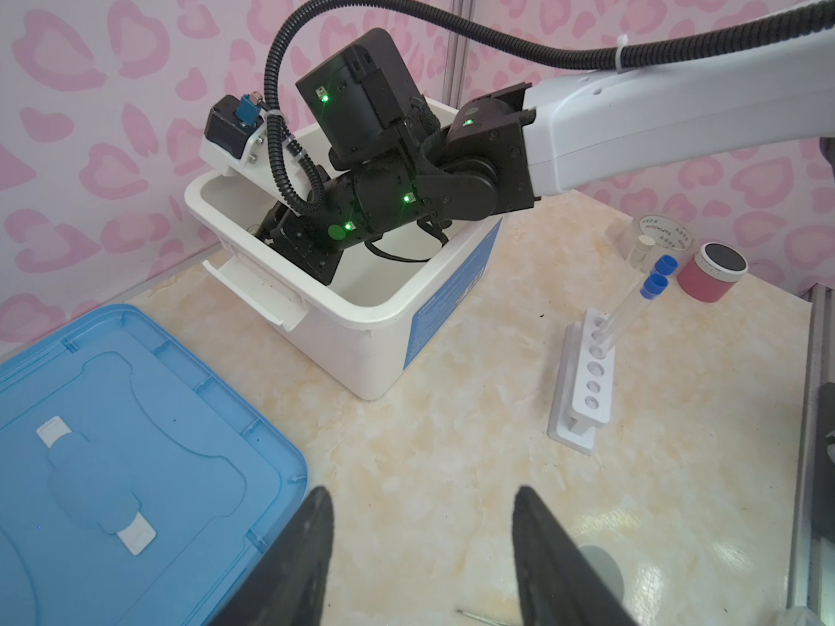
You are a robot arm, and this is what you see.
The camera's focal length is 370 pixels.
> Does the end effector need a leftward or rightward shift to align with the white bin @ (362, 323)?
left
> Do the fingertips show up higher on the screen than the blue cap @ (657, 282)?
no
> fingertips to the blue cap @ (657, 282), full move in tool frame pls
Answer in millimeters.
211 millimeters to the right, 44 millimeters down, 224 millimeters forward
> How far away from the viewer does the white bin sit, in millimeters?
252 millimeters
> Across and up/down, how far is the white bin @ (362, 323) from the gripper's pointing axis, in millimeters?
36 millimeters to the left, 41 millimeters down
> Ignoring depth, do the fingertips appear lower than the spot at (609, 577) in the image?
no
